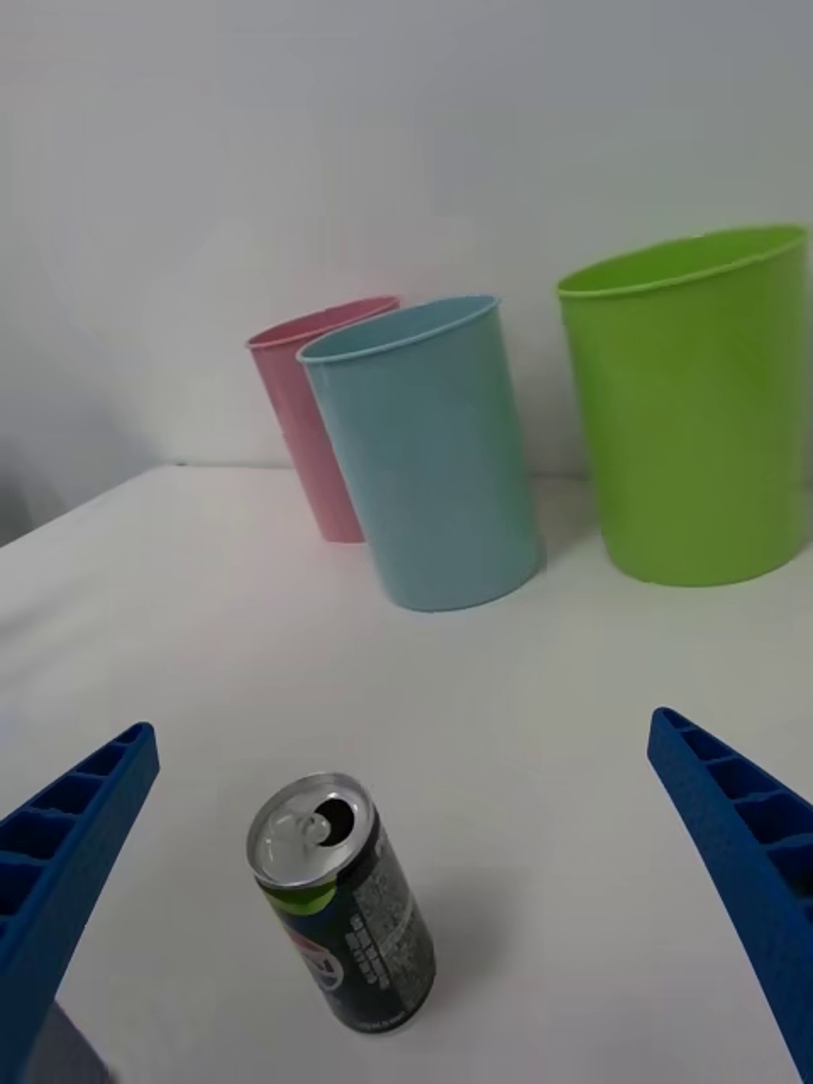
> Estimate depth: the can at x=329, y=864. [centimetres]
Roughly 24.0 cm
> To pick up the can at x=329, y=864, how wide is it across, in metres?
Roughly 0.049 m
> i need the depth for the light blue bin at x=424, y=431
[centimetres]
Roughly 47.5 cm
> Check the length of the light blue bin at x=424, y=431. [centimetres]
Roughly 26.4 cm
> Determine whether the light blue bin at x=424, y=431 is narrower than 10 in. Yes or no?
Yes
